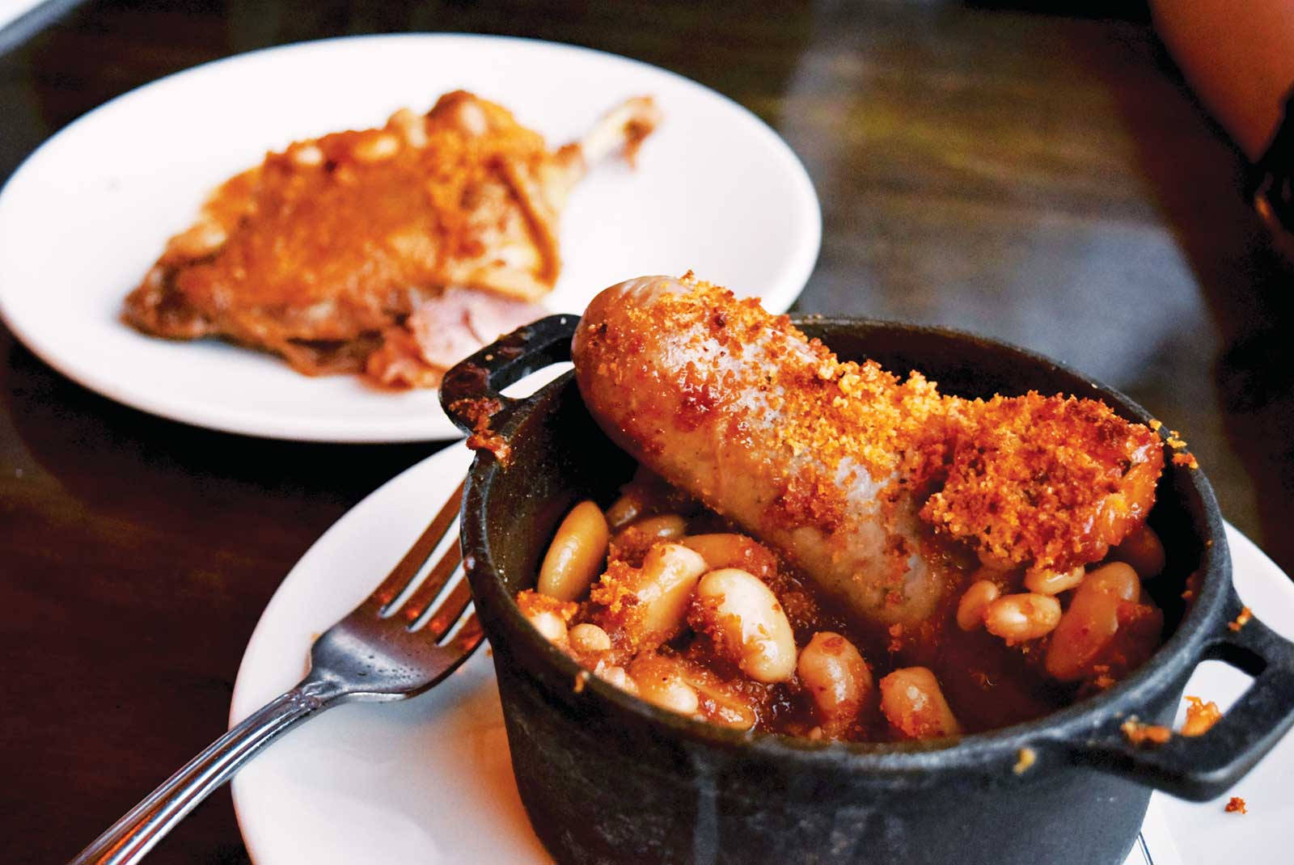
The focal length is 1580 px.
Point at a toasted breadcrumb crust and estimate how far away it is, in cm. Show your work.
Pixel: (925, 441)
Edges: (631, 313), (1143, 519)
Size in the image = √((1143 - 631)² + (519 - 313)²) = 552 px
Physical size ≈ 10.2 cm
Depth = focal length × physical size / size in the image = 1580 × 10.2 / 552 = 29.2 cm
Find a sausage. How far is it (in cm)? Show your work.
Pixel: (852, 450)
Edges: (572, 357), (1136, 528)
Size in the image = √((1136 - 572)² + (528 - 357)²) = 589 px
Physical size ≈ 11.0 cm
Depth = focal length × physical size / size in the image = 1580 × 11.0 / 589 = 29.5 cm
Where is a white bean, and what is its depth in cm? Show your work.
Pixel: (748, 623)
Edges: (711, 571), (787, 679)
Size in the image = √((787 - 711)² + (679 - 571)²) = 132 px
Physical size ≈ 2.4 cm
Depth = focal length × physical size / size in the image = 1580 × 2.4 / 132 = 28.7 cm
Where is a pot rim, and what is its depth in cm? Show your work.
Pixel: (881, 755)
Edges: (478, 595), (1207, 642)
Size in the image = √((1207 - 478)² + (642 - 595)²) = 731 px
Physical size ≈ 11.2 cm
Depth = focal length × physical size / size in the image = 1580 × 11.2 / 731 = 24.2 cm
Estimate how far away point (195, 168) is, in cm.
52.5
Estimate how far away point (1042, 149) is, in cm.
59.0
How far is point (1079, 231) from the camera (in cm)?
53.2
